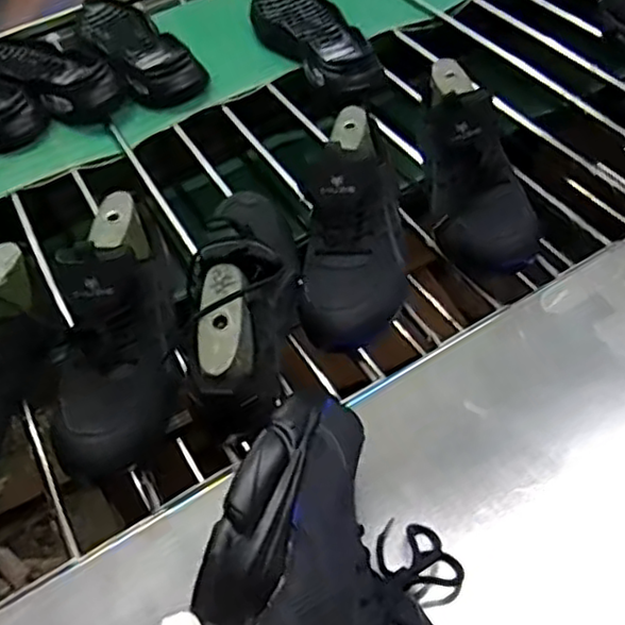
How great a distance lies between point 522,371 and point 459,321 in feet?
1.570

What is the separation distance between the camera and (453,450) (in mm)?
543

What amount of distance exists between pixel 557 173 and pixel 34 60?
2.374 ft

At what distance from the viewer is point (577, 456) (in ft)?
1.723

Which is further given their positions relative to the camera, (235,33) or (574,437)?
(235,33)

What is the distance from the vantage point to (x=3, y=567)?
2.564 feet

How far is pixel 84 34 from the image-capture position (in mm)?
1002

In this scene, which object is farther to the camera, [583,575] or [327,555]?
[583,575]

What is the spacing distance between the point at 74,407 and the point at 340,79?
0.534 m

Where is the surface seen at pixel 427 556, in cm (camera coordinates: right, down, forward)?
(7.7, 16.2, 48.7)

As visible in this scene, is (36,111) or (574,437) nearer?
(574,437)

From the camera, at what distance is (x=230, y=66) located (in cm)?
95.9

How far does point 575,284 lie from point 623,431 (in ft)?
0.464

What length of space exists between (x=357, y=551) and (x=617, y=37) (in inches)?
29.73

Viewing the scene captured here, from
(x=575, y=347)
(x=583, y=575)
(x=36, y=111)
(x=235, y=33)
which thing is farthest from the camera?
(x=235, y=33)

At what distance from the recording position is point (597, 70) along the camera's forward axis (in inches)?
34.96

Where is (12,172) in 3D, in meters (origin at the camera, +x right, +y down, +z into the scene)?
(-0.366, -0.171, 0.858)

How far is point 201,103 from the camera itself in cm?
91.0

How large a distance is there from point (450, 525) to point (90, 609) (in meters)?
0.247

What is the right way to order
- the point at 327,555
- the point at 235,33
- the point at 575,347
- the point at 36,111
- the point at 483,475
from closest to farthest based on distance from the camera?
the point at 327,555, the point at 483,475, the point at 575,347, the point at 36,111, the point at 235,33

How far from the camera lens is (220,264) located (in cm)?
57.5

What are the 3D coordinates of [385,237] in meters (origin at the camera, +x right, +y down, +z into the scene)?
(0.067, -0.070, 0.653)

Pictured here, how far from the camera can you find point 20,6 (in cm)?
125.5
